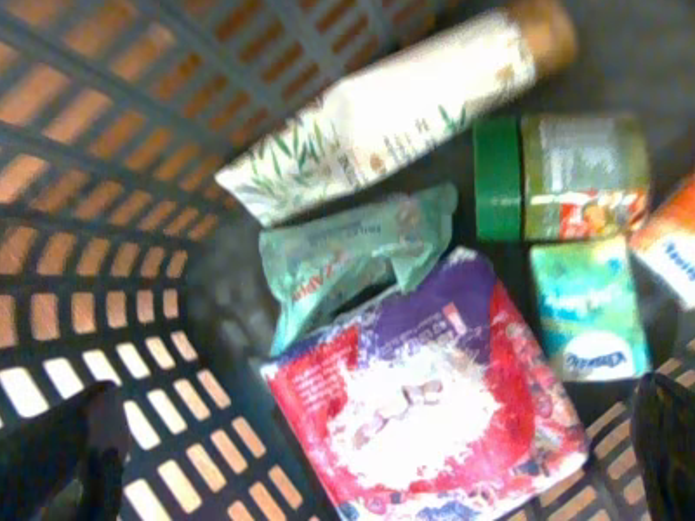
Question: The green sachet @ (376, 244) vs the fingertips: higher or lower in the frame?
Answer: Higher.

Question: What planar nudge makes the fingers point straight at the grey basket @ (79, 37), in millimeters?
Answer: Left: 100 millimetres / up: 42 millimetres.

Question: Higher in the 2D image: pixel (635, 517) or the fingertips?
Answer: The fingertips.

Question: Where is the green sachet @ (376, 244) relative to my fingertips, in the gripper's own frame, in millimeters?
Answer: Left: 4 millimetres / down: 77 millimetres / forward: 191 millimetres.

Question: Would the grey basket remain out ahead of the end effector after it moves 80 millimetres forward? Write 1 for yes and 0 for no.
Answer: 1

